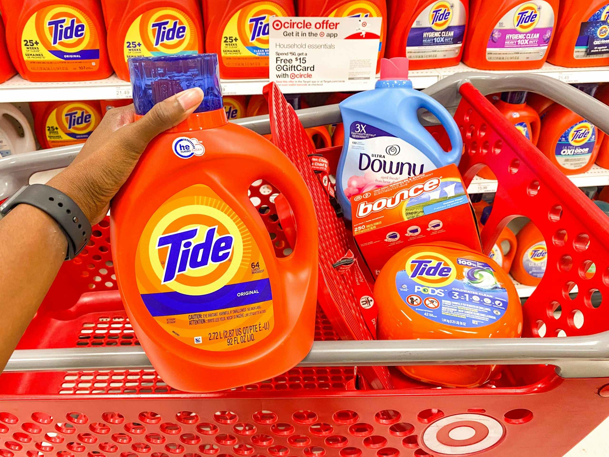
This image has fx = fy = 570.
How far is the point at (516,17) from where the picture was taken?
41.3 in

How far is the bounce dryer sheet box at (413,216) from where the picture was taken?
28.1 in

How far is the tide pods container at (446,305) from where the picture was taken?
23.6 in

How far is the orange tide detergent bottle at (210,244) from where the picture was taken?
19.6 in

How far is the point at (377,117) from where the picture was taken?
31.7 in

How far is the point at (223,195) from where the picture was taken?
19.5 in

